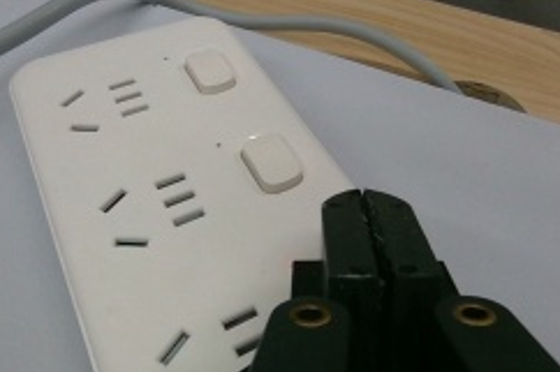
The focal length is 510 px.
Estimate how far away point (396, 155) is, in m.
0.175
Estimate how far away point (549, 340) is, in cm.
13.5
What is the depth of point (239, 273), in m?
0.110
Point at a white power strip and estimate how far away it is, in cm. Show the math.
Pixel: (188, 174)
Edge pixels: (58, 244), (333, 162)
Size in the image = √((333 - 58)² + (244 - 162)²) = 287 px
Actual size ≈ 6.9 cm
Depth = focal length · actual size / size in the image = 510 · 6.9 / 287 = 12.3 cm
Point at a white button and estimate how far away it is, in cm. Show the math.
Pixel: (271, 160)
Edge pixels: (252, 175), (292, 151)
Size in the image = √((292 - 252)² + (175 - 151)²) = 47 px
Actual size ≈ 1.2 cm
Depth = focal length · actual size / size in the image = 510 · 1.2 / 47 = 13.0 cm
